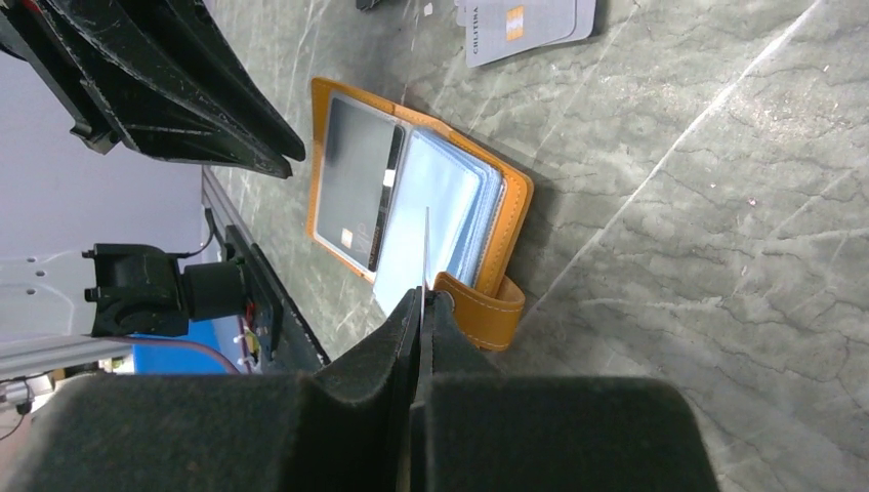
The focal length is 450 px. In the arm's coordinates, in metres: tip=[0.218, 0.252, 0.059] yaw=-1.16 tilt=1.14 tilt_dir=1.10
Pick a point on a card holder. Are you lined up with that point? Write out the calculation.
Card holder: at (490, 299)
Where the gripper would land if lowered vertically: (474, 292)
Error right in the image ≈ 0.005 m
Error up in the image ≈ -0.002 m
Image right, in the arm's axes = (cos(yaw), sin(yaw)) = (cos(-1.16), sin(-1.16)) = (0.399, -0.917)
Image up, in the arm's axes = (-sin(yaw), cos(yaw)) = (0.917, 0.399)
Move = error right × image right + error up × image up = 0.005 × (0.399, -0.917) + (-0.002) × (0.917, 0.399) = (0.000, -0.005) m
New position = tip + move = (0.218, 0.252) + (0.000, -0.005) = (0.218, 0.247) m
Distance to move = √(0.000² + (-0.005)²) = 0.005 m
Lined up (within 0.02 m)? 0.005 < 0.02, so yes
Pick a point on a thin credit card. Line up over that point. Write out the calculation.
Thin credit card: at (511, 28)
Where the gripper would land if lowered vertically: (474, 292)
Error right in the image ≈ -0.002 m
Error up in the image ≈ 0.098 m
Image right, in the arm's axes = (cos(yaw), sin(yaw)) = (cos(-1.16), sin(-1.16)) = (0.399, -0.917)
Image up, in the arm's axes = (-sin(yaw), cos(yaw)) = (0.917, 0.399)
Move = error right × image right + error up × image up = -0.002 × (0.399, -0.917) + 0.098 × (0.917, 0.399) = (0.089, 0.041) m
New position = tip + move = (0.218, 0.252) + (0.089, 0.041) = (0.307, 0.293) m
Distance to move = √(0.089² + 0.041²) = 0.098 m
Lined up before the move (within 0.02 m)? 0.098 ≥ 0.02, so no
